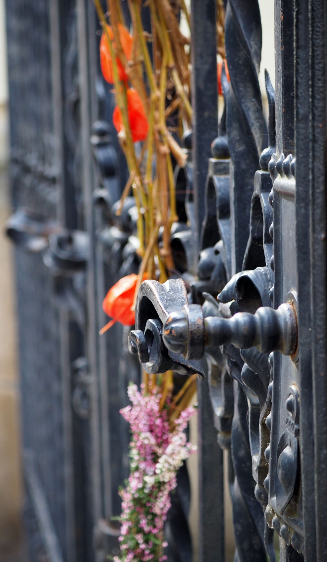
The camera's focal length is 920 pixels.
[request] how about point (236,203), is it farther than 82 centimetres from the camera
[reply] No
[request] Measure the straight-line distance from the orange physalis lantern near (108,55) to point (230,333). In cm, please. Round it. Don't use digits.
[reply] Thirty-four centimetres
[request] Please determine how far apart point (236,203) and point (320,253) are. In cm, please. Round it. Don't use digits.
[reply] Fourteen centimetres
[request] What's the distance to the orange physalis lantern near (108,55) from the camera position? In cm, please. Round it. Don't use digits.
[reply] Seventy-six centimetres
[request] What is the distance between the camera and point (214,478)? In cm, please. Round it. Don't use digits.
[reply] Seventy-one centimetres
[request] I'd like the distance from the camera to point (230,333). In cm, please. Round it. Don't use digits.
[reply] Fifty-two centimetres
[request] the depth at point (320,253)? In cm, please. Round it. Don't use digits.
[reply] Fifty centimetres
